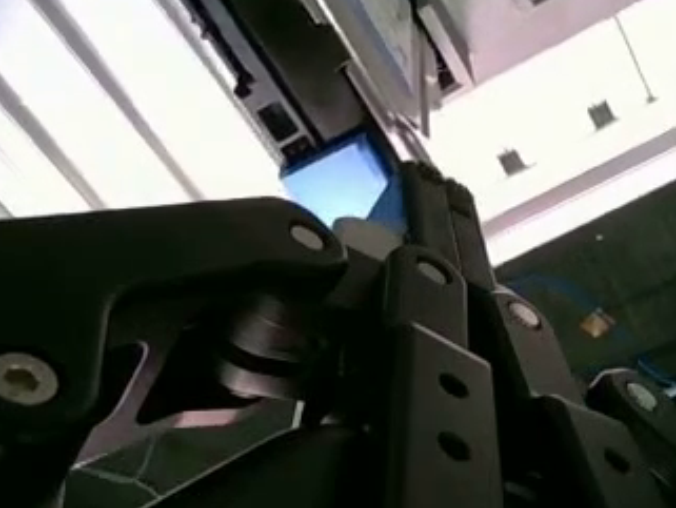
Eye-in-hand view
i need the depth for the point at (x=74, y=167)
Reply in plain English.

From where the picture was taken, the point at (x=74, y=167) is about 0.35 meters away.

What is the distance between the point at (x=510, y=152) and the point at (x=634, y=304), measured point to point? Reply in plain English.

The distance separating the point at (x=510, y=152) and the point at (x=634, y=304) is roughly 1.12 meters.

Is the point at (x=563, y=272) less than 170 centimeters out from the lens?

Yes

